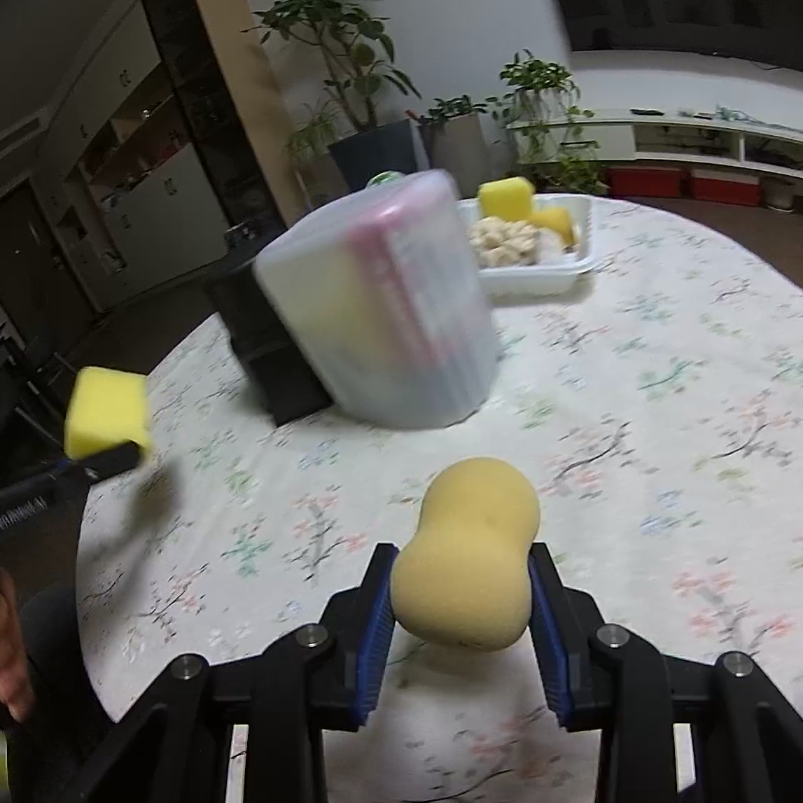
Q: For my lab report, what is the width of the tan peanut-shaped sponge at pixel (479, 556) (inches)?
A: It measures about 1.2 in.
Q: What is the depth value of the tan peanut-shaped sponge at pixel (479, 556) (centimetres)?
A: Looks like 10.0 cm.
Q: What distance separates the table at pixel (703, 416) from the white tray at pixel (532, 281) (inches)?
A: Looks like 6.3 in.
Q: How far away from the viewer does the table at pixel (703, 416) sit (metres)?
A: Looks like 0.203 m.
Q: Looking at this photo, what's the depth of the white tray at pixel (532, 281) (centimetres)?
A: Close to 29.7 cm.
